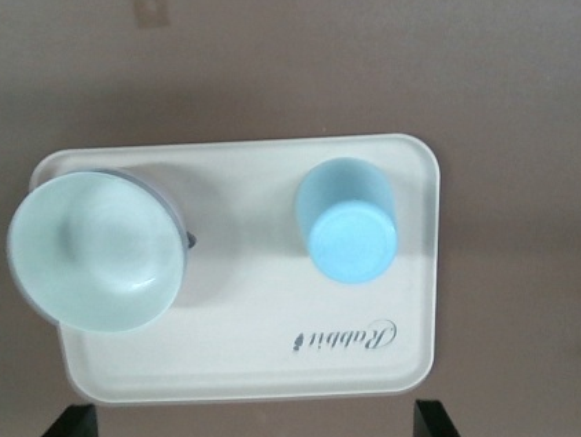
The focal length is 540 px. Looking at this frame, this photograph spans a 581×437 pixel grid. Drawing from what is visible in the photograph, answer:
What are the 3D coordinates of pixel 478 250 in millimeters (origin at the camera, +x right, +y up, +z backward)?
(151, -25, -427)

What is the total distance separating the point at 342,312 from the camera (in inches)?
17.42

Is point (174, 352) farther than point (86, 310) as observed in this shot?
Yes

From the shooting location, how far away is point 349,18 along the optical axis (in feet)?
1.224

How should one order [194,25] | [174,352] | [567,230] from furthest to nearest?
[174,352], [567,230], [194,25]

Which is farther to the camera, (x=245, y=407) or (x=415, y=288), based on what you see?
(x=245, y=407)

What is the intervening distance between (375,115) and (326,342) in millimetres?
192

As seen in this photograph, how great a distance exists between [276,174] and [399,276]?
130 mm

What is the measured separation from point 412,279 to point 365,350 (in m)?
0.075

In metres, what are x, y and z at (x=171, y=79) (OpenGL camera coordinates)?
(-0.087, 0.101, -0.387)

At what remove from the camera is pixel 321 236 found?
33.2 centimetres

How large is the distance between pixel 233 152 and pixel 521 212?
0.229m

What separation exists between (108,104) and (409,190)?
23.6 cm

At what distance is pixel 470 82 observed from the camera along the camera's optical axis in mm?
386

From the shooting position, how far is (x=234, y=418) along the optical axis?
47.6 centimetres

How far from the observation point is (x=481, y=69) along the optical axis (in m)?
0.383

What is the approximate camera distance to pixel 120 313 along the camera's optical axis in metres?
0.397

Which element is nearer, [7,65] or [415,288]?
[7,65]

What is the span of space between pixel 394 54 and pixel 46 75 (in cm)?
25.3

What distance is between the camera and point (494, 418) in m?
0.475

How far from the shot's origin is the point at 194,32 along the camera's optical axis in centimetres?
37.6

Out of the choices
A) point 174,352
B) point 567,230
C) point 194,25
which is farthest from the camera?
point 174,352

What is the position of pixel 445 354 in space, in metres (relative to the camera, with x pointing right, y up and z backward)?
(0.132, -0.116, -0.456)
